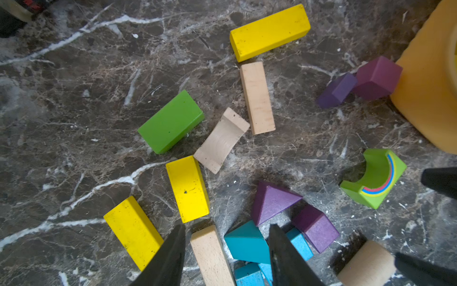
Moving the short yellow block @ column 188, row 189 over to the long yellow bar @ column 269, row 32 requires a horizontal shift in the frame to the right.
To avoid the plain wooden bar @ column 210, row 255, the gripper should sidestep right.
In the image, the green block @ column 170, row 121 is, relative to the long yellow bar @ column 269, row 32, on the left.
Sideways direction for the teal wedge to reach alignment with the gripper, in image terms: left.
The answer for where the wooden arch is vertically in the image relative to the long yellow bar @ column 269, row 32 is down.
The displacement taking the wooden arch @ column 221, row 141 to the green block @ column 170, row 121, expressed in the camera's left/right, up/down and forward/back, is 5.0 cm to the left, 1.9 cm up and 2.2 cm back.
